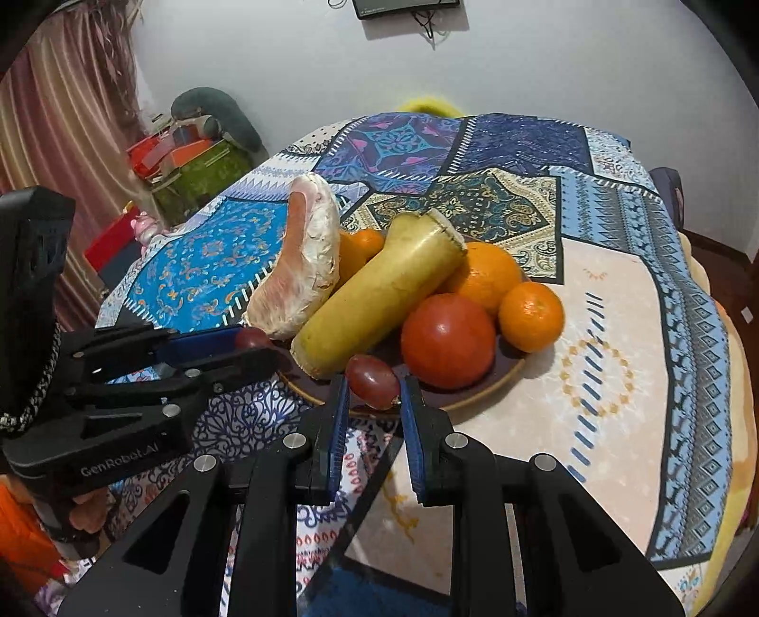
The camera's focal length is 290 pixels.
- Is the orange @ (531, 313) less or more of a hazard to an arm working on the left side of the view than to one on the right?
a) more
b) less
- b) less
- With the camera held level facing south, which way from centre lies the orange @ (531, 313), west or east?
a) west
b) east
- a) west
